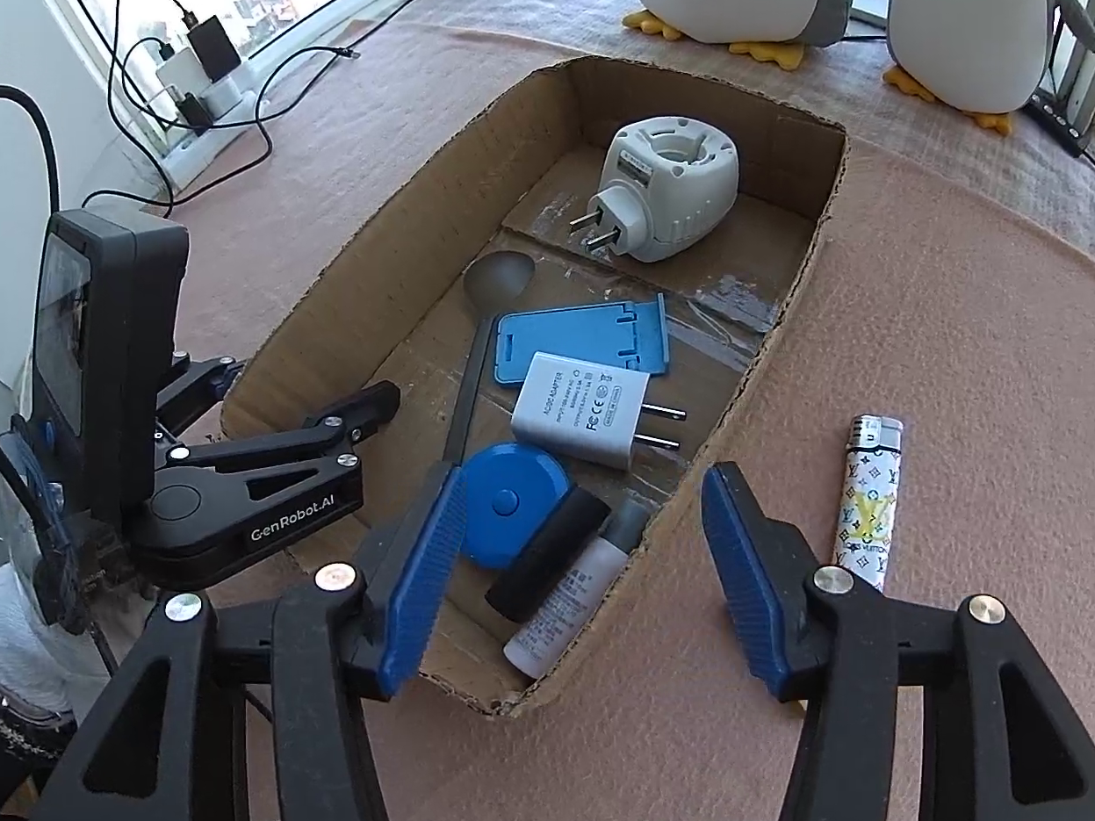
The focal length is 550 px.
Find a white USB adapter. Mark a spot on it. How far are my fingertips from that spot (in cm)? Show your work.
Where the fingertips would meet: pixel (587, 484), depth ≈ 12.9 cm
White USB adapter: pixel (581, 408), depth ≈ 19.9 cm
Ahead = object depth - fingertip depth = 19.9 - 12.9 = 7.0 cm
Right of the fingertips ≈ -0.1 cm
Down from the fingertips ≈ -0.9 cm
Straight-line distance = √(ahead² + right² + down²) = √(7.0² + (-0.1)² + (-0.9)²) = 7.1 cm
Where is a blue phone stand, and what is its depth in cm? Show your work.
Position in the image: (581, 339)
Opposite edges: (493, 346), (668, 335)
Size in the image = √((668 - 493)² + (346 - 335)²) = 175 px
Physical size ≈ 7.9 cm
Distance = focal length · physical size / size in the image = 550 · 7.9 / 175 = 24.8 cm
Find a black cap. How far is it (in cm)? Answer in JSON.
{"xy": [550, 553], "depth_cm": 16.8}
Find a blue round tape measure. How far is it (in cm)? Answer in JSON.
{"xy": [509, 505], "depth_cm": 19.2}
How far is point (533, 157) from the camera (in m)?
0.291
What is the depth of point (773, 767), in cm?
14.1
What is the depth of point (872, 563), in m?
0.166
